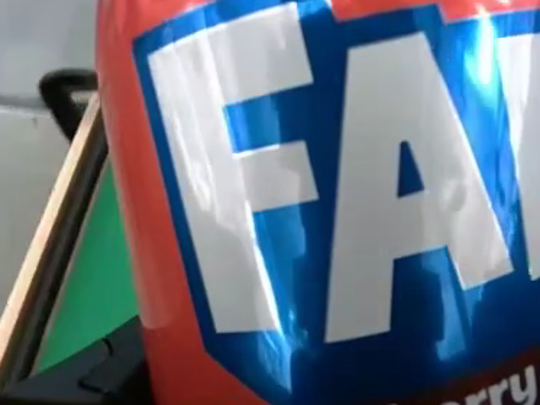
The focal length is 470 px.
Q: Estimate, in the real 3D scene, the distance from the red strawberry Fanta can @ (338,204) to the spot at (109,23). I need it in metres. Roughly is fine. Number only.
A: 0.04
Q: Next, the distance between the spot at (119,350) and the spot at (44,363). I need it in metres. Roughly is fine. Number only.
A: 0.44
Q: What's the distance to the red strawberry Fanta can @ (338,204) from the camera position? I need it in metres. Roughly is fine. Number only.
A: 0.05
Q: Measure how far the spot at (76,210) and the spot at (110,291) are from each other. I need it in metres. Roughly is fine. Number only.
A: 0.10
Q: Is the spot at (65,54) more remote from the camera than the spot at (44,363)? Return a boolean.
A: True
Q: Estimate the distance between the camera and the spot at (109,23). I need it in metres. Roughly is fine. Number only.
A: 0.07
Q: From the camera's point of view, is the spot at (119,350) or the spot at (110,291) farther away?
A: spot at (110,291)
Q: Can you tell me which is farther away, the spot at (76,210) or the spot at (51,142)?
A: spot at (51,142)
